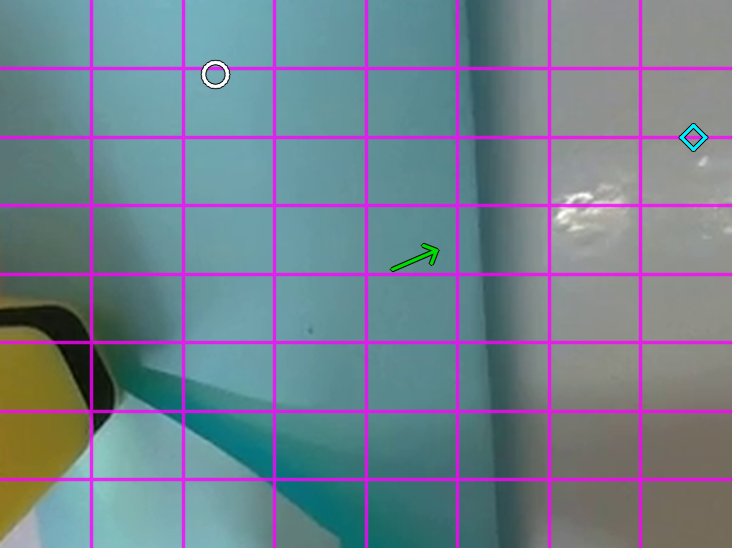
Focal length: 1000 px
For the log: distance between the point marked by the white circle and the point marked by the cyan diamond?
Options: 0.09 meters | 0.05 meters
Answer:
0.05 meters
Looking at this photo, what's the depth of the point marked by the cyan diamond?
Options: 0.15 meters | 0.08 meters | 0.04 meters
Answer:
0.08 meters
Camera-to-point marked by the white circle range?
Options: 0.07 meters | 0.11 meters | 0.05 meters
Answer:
0.11 meters
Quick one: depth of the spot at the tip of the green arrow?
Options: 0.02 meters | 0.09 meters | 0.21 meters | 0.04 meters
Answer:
0.09 meters
